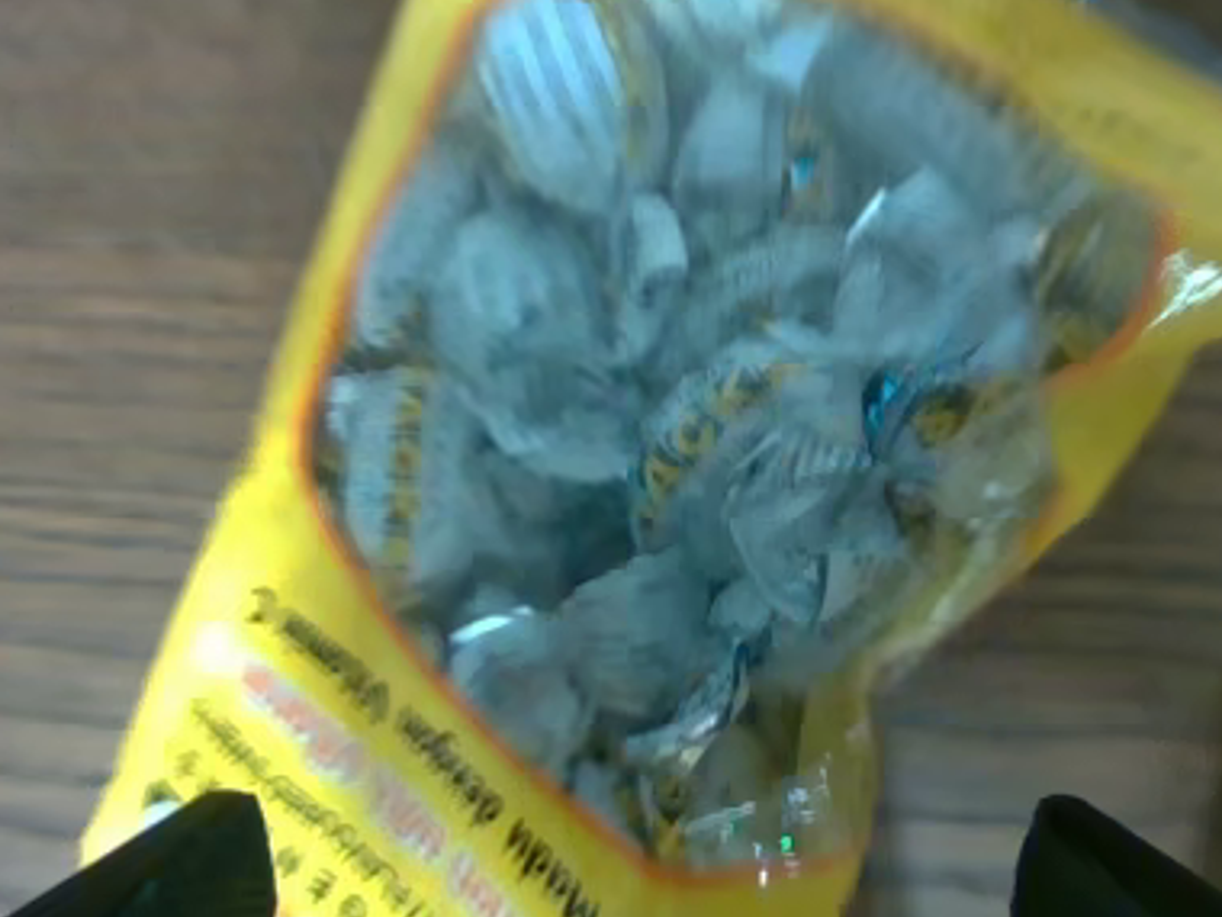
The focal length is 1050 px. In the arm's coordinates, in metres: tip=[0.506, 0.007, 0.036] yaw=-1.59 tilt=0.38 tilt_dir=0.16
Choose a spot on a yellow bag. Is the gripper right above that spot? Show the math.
Yellow bag: at (622, 156)
Going straight down, the gripper lands at: (638, 771)
Gap right in the image: about -0.002 m
Gap up in the image: about 0.068 m
Image right, in the arm's axes = (cos(yaw), sin(yaw)) = (cos(-1.59), sin(-1.59)) = (-0.019, -1.000)
Image up, in the arm's axes = (-sin(yaw), cos(yaw)) = (1.000, -0.019)
Move = gap right * image right + gap up * image up = -0.002 * (-0.019, -1.000) + 0.068 * (1.000, -0.019) = (0.068, 0.001) m
New position = tip + move = (0.506, 0.007) + (0.068, 0.001) = (0.574, 0.008) m
Distance to move = sqrt(0.068^2 + 0.001^2) = 0.068 m
Lined up (within 0.02 m)? 0.068 >= 0.02, so no
